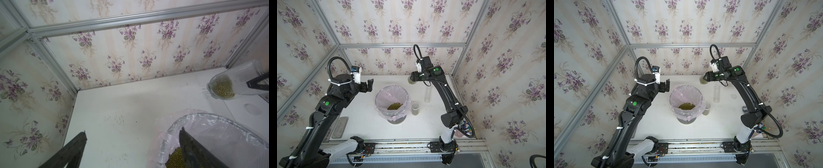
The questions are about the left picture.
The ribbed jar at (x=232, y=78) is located 33.8 cm from the end effector's fingertips.
